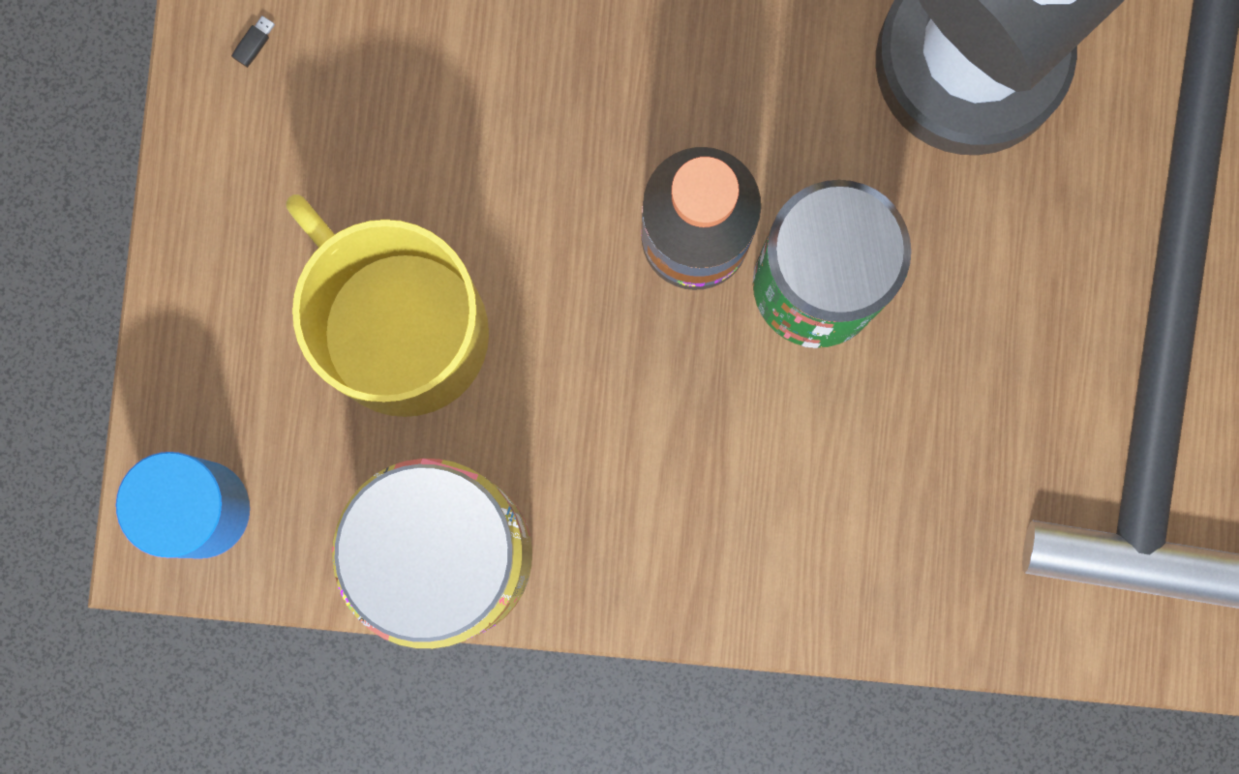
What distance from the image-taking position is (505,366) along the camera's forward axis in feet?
3.607

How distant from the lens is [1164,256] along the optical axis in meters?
1.083

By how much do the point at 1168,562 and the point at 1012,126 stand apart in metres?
0.231

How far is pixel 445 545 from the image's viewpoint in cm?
95.4

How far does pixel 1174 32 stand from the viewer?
1114 millimetres

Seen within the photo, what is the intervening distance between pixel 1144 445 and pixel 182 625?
3.780ft

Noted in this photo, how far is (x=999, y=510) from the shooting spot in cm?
109.2

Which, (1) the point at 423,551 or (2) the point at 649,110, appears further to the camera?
(2) the point at 649,110

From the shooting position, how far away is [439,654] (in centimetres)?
198.8

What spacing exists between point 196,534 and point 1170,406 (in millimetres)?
482

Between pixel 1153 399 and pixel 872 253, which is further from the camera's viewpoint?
pixel 1153 399

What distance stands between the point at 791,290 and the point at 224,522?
11.56 inches

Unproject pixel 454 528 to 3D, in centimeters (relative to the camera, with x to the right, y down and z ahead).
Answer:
(-7.3, 6.3, 95.4)

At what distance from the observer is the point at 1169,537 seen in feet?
3.580

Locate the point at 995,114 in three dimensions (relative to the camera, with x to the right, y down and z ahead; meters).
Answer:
(0.188, -0.136, 1.075)

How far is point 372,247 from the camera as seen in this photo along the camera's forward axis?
41.69 inches
